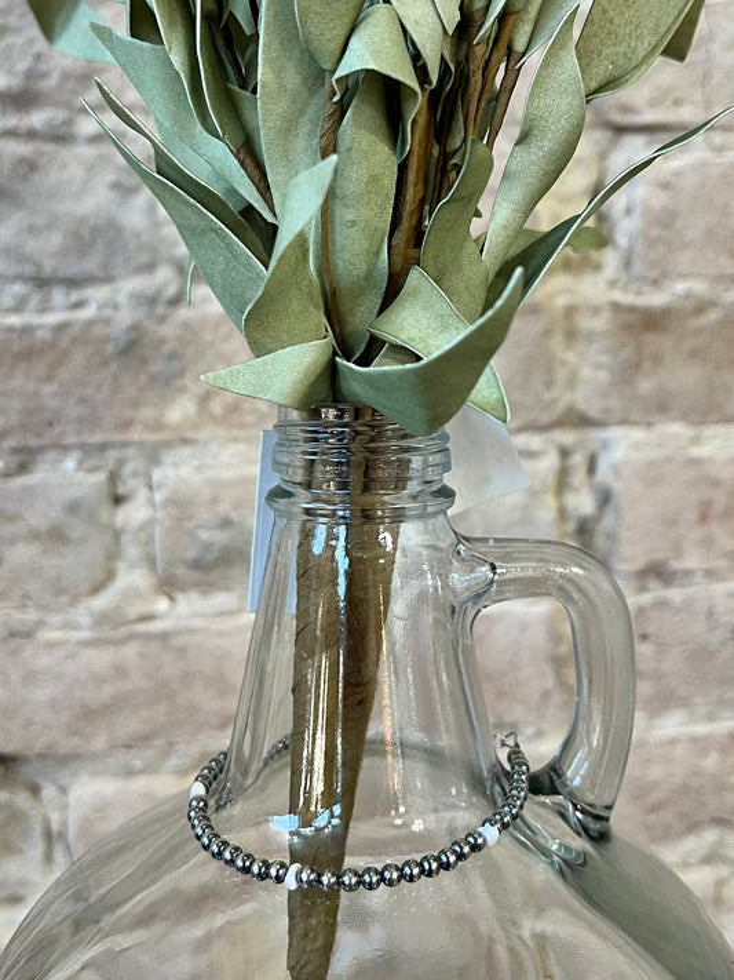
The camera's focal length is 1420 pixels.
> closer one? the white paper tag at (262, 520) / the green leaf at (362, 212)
Looking at the white paper tag at (262, 520) and the green leaf at (362, 212), the camera sits closer to the green leaf.
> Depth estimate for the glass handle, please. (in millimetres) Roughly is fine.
The estimated depth of the glass handle from the camera is 323 mm.
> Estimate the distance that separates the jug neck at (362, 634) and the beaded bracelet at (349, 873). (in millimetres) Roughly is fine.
The straight-line distance between the jug neck at (362, 634) and the beaded bracelet at (349, 873) is 48 mm.
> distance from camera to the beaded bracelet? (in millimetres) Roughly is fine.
Measured from the camera, the beaded bracelet is 285 mm away.
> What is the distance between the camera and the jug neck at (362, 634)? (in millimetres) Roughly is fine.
The depth of the jug neck at (362, 634) is 294 mm.
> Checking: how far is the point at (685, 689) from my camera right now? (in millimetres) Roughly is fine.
The distance between the lens and the point at (685, 689) is 471 mm.
